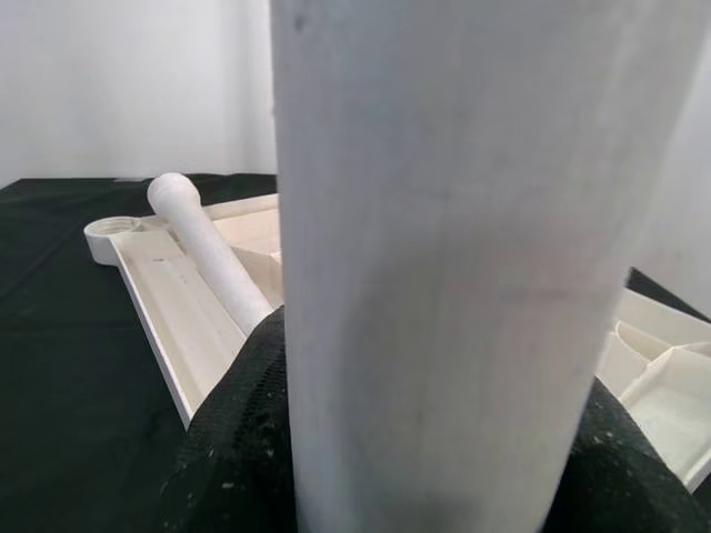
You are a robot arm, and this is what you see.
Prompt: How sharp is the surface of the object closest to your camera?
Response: Soft and somewhat blurry

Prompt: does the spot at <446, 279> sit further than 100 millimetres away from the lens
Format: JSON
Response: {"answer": false}

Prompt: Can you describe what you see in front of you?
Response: A big whitish column-like object fills the middle of my view, very close to the camera, with dark, speckled gripper parts on either side of it. Behind it, a cream tray with compartments sits on a black cloth, with a white rod lying on it. The background is a plain, pale wall.

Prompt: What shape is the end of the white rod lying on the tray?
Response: The visible end of the rod is a rounded knob.

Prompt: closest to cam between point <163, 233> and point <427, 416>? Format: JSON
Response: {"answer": "point <427, 416>"}

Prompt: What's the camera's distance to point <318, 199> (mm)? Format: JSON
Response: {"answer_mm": 54}

